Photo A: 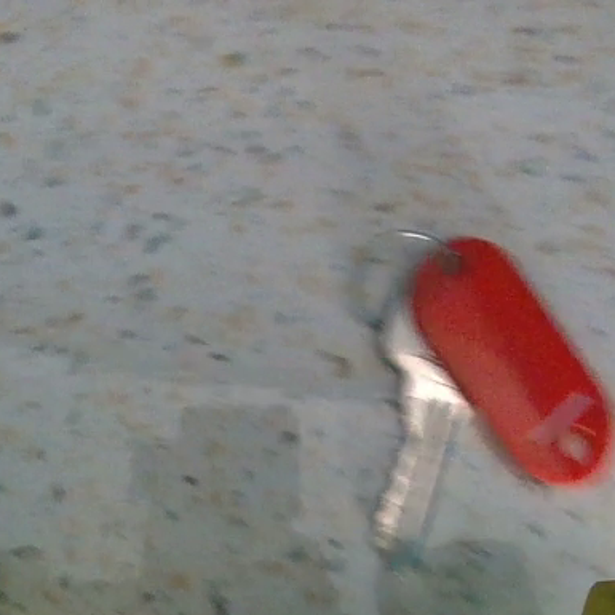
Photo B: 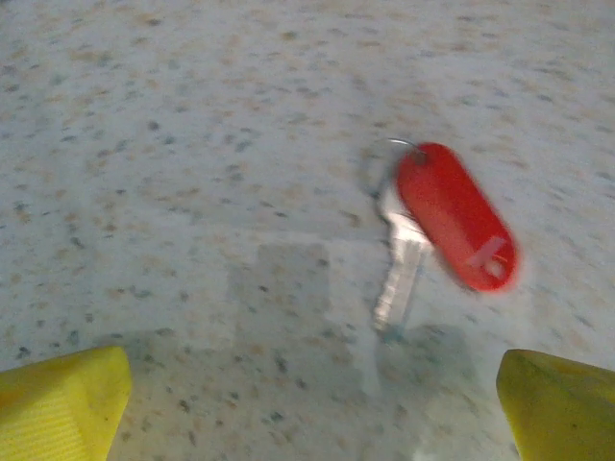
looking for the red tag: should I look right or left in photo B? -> Right
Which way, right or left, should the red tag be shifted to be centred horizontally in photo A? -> Left
